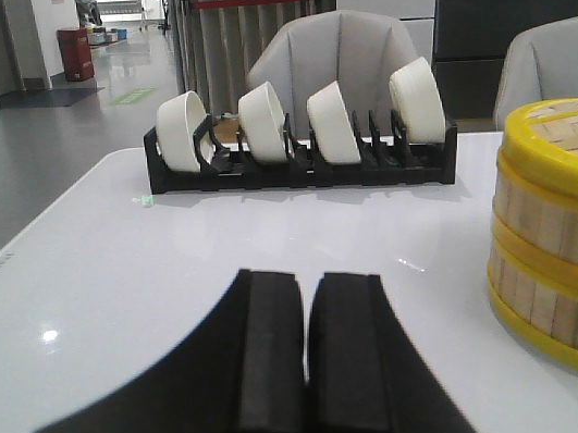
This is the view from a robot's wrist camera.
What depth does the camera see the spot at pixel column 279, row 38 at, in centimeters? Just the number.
147.8
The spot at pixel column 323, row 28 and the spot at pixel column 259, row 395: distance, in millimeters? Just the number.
1507
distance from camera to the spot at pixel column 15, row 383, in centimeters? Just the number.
39.6
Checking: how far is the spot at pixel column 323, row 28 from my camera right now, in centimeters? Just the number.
147.8
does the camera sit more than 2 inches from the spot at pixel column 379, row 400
Yes
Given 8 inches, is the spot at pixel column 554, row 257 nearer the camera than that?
No
